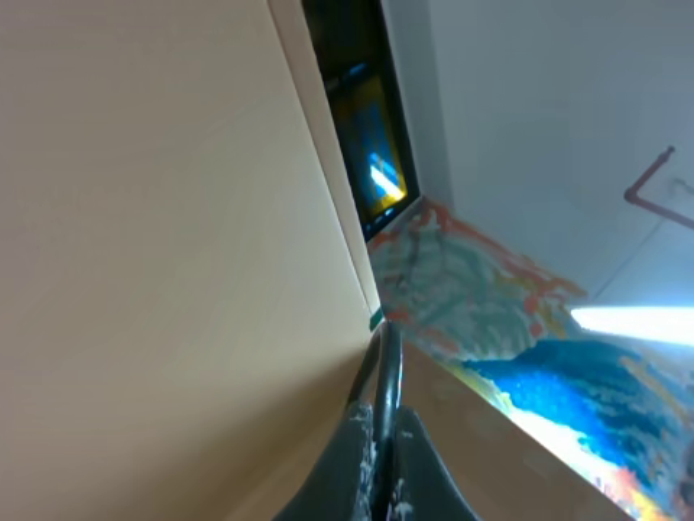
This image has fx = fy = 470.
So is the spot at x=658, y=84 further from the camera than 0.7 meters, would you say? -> Yes
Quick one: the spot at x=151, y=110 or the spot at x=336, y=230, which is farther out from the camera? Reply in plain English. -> My answer is the spot at x=336, y=230.
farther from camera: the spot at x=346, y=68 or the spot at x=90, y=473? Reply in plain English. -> The spot at x=346, y=68 is farther.
